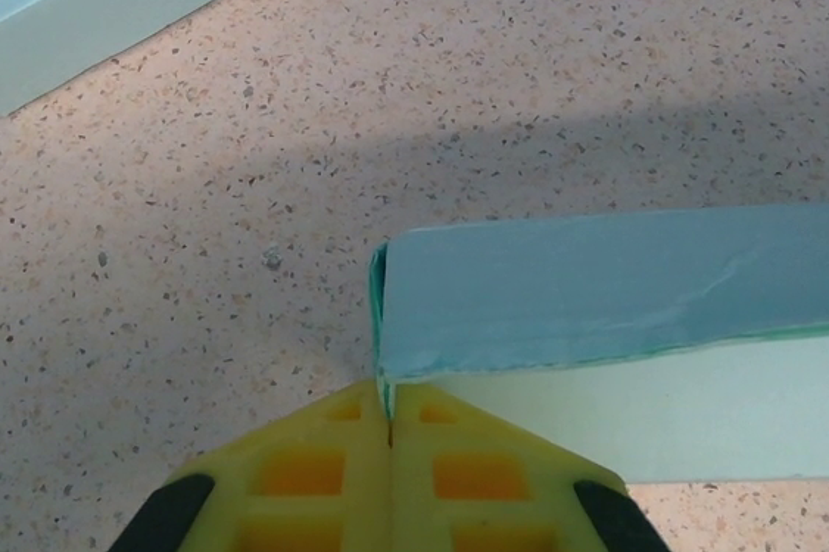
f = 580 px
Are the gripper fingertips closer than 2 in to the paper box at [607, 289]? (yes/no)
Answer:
Yes
